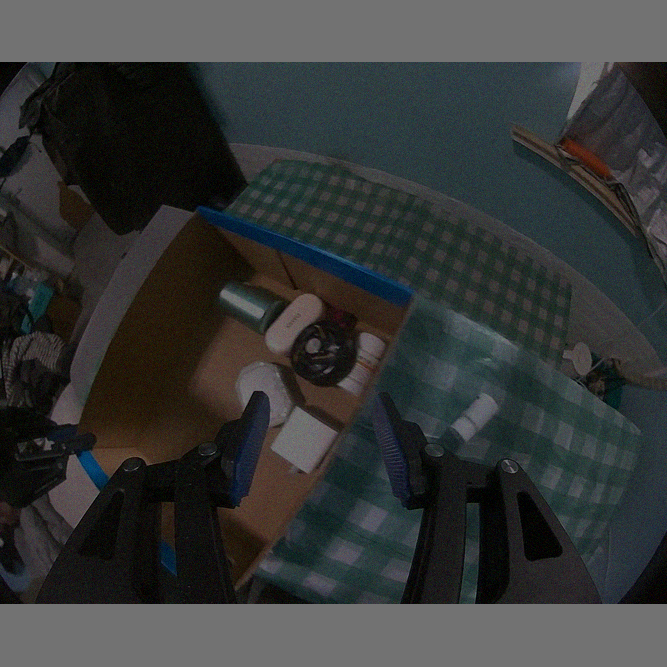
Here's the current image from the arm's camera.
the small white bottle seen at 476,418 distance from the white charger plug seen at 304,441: 17 centimetres
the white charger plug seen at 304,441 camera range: 23 centimetres
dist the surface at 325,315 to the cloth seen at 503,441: 25 centimetres
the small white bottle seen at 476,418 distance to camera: 23 centimetres
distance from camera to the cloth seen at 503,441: 24 centimetres
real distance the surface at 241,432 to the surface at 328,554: 25 centimetres
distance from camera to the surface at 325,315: 28 centimetres
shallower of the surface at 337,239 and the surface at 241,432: the surface at 241,432
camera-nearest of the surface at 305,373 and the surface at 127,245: the surface at 305,373
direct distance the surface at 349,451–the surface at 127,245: 187 centimetres
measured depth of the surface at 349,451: 25 centimetres
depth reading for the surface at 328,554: 22 centimetres
